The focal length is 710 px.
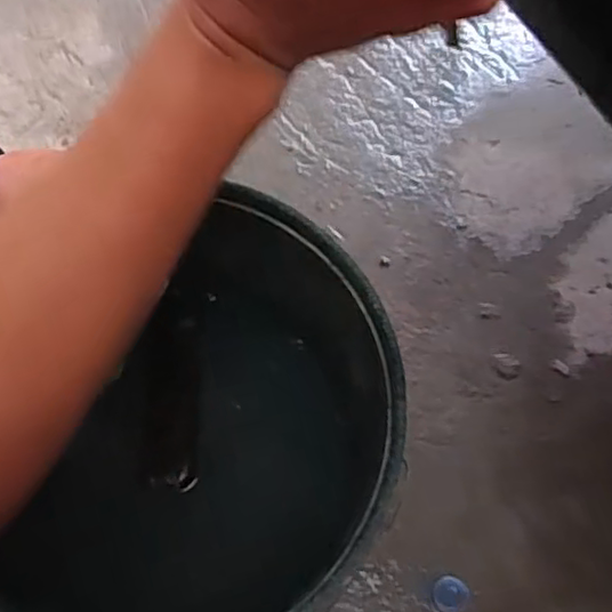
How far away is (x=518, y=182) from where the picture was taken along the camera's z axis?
34.30 inches

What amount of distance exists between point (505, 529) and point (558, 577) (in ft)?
0.210

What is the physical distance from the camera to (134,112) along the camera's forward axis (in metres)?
0.285

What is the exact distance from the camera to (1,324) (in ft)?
0.901

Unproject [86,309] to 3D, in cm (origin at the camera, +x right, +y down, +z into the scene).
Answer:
(-8.6, 0.2, 27.6)

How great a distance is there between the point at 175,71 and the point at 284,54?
0.044 meters

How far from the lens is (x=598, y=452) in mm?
729

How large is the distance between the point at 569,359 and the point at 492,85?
38.0 cm

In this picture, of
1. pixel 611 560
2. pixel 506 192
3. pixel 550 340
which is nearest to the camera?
pixel 611 560

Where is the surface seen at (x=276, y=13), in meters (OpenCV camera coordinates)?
(-0.011, -0.107, 0.265)

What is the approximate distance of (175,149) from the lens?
0.284 m

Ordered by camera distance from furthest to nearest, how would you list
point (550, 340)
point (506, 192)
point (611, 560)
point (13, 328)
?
point (506, 192), point (550, 340), point (611, 560), point (13, 328)

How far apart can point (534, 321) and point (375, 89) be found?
1.181 feet

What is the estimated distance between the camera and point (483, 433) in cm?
72.8

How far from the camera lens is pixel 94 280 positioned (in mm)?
278

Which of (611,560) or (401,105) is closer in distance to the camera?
(611,560)

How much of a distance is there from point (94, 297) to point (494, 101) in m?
0.768

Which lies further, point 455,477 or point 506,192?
point 506,192

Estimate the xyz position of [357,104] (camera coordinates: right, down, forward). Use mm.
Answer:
(64, -253, 910)

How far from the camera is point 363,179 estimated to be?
857 millimetres

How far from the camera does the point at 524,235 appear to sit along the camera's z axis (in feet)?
2.754

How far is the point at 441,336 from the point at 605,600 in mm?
300

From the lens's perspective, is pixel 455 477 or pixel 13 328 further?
pixel 455 477
